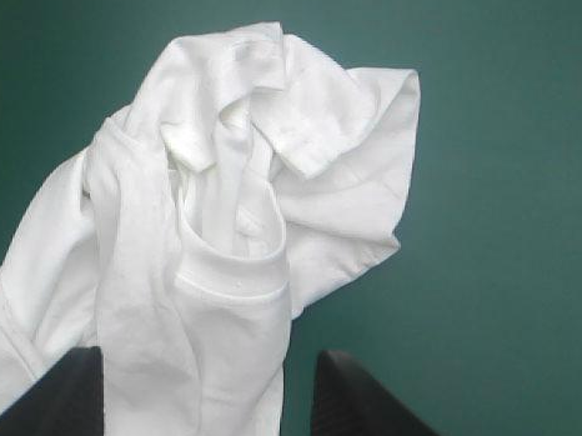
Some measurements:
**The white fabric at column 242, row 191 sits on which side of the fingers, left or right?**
right

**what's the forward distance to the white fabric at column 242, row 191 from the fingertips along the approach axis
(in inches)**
approx. 7.2in

